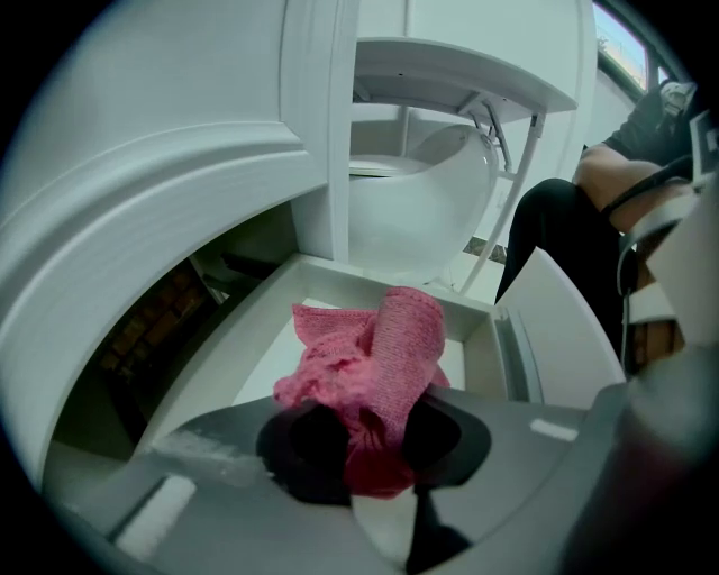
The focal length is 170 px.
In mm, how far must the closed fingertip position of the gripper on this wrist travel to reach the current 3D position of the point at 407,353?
47

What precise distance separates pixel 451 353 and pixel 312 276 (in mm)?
181

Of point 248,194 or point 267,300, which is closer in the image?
point 248,194

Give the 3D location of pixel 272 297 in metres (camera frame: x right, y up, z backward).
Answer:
(-0.091, -0.007, -0.159)

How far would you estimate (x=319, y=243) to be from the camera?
18.9 centimetres

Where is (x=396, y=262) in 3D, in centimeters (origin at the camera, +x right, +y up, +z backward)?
(10.9, 9.3, -55.5)

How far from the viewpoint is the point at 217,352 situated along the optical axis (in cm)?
10.4

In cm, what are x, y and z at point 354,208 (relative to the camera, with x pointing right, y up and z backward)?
(-2.5, 22.5, -43.9)

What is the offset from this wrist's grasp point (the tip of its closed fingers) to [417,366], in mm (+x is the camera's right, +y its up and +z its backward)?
(16, 19, 39)

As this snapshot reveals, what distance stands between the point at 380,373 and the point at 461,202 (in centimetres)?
54.0

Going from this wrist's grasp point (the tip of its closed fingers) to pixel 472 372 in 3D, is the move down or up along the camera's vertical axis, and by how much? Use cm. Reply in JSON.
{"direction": "down", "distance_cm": 3.0}

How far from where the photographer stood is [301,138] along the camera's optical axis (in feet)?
0.288

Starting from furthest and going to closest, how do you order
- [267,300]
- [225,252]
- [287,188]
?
[225,252] → [267,300] → [287,188]

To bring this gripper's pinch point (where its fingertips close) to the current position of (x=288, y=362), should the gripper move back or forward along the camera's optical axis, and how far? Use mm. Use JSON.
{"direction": "forward", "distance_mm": 48}

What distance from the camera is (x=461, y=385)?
0.149 metres

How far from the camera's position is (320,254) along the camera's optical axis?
20.0 centimetres

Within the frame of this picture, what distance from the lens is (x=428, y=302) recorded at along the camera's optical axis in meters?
0.082

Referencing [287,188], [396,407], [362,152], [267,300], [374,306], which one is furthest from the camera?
[362,152]

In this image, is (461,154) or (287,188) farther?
(461,154)

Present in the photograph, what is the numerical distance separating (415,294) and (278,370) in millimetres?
151

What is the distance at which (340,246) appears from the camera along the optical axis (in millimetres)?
206

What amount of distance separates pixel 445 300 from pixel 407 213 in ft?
1.205

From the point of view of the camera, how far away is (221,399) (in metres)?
0.105

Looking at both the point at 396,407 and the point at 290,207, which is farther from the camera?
the point at 290,207

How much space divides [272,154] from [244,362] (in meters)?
0.166

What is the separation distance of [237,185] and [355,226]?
43.5 centimetres

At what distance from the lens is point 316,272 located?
0.612 feet
